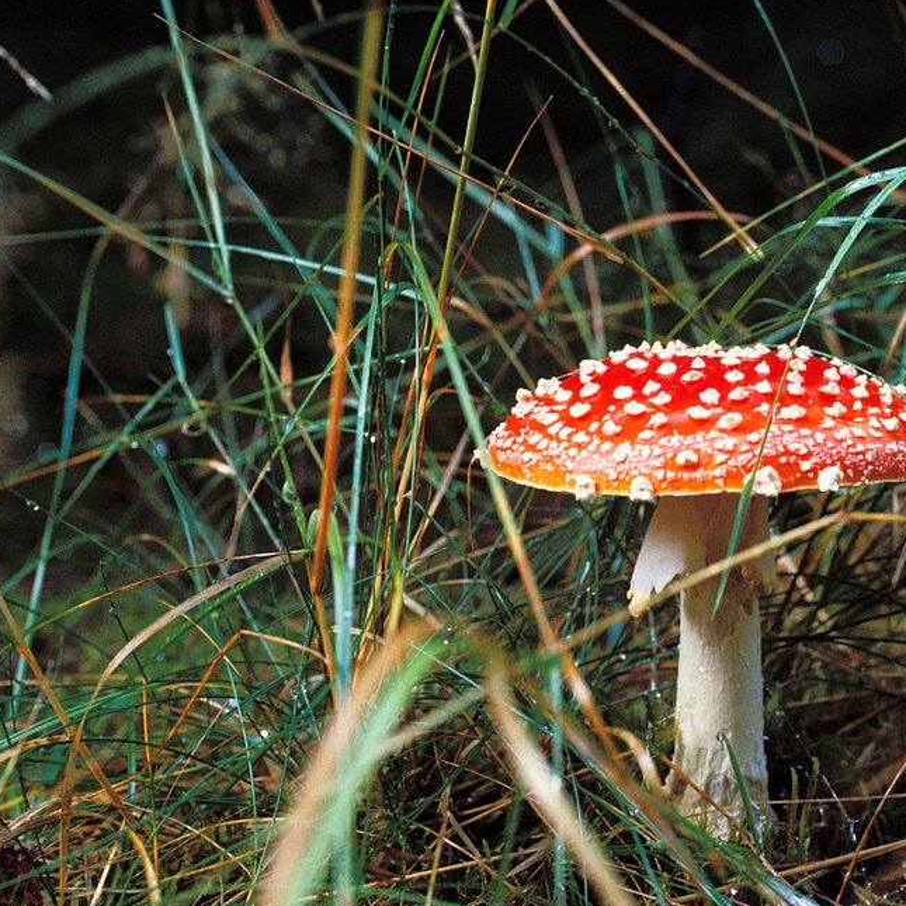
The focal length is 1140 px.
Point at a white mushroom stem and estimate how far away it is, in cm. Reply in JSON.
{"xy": [714, 653], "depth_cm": 31.0}
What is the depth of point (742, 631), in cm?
31.0
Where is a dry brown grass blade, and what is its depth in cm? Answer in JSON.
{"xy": [644, 121], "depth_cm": 34.7}
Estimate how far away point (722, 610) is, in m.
0.312
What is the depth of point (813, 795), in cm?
32.0
